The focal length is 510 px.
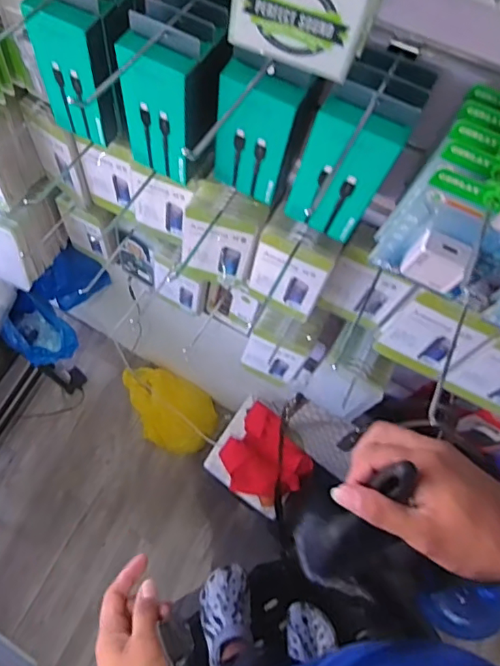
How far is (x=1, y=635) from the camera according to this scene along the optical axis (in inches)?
59.53

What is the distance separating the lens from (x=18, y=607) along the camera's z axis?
1577 mm

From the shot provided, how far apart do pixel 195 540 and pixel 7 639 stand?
1.952 feet

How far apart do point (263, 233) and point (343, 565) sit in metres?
0.757

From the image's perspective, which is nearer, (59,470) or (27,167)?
(27,167)

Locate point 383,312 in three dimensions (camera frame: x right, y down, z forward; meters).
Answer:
(0.169, -0.031, 0.680)

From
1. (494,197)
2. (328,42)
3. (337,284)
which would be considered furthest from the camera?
(337,284)

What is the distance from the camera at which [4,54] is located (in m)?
0.528

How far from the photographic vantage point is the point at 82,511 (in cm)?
170.7

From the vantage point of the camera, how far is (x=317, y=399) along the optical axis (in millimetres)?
893

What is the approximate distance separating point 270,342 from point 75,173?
380 mm

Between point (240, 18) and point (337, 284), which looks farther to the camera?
point (337, 284)

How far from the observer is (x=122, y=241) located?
0.835m

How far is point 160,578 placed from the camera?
1690 millimetres

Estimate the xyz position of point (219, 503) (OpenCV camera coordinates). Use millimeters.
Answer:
(-109, 546, 1757)

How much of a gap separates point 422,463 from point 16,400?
1.431 metres

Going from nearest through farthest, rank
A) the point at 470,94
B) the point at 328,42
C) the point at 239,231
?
the point at 328,42 < the point at 470,94 < the point at 239,231

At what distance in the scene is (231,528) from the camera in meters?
1.751

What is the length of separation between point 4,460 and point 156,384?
57.7 cm

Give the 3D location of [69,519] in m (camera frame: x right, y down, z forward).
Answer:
(-0.593, 0.596, 1.688)

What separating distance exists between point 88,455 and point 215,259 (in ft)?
4.237

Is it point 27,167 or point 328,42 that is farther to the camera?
point 27,167

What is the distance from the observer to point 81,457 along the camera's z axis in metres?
1.738
